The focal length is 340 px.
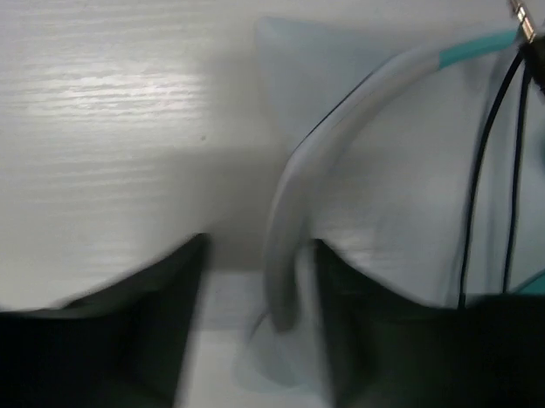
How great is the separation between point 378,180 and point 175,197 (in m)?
0.088

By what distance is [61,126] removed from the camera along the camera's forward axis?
131mm

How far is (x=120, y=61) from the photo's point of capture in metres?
0.127

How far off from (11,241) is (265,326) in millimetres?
118

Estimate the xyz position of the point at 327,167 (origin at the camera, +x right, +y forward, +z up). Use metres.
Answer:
(0.023, 0.143, 0.015)

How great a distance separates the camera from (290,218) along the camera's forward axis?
0.144 meters

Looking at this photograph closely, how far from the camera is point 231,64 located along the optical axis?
0.429 ft

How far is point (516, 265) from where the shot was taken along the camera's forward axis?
0.171 metres

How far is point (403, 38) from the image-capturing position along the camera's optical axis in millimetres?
134

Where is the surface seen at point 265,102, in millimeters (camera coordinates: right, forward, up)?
(-3, 136, 40)

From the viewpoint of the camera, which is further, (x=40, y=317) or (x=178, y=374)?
(x=178, y=374)

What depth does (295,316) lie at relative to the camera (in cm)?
15.6

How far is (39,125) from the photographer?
130 mm

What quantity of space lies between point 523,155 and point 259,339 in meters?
0.150

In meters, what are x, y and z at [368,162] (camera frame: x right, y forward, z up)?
(0.041, 0.148, 0.018)

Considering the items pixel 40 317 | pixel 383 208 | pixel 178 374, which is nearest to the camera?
pixel 40 317

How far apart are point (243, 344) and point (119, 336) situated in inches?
4.62

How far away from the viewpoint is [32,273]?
148 mm

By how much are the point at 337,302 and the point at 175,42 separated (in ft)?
0.353

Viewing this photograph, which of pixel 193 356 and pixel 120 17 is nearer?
pixel 120 17

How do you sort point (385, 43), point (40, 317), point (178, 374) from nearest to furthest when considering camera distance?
point (40, 317), point (178, 374), point (385, 43)

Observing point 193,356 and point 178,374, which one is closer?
point 178,374
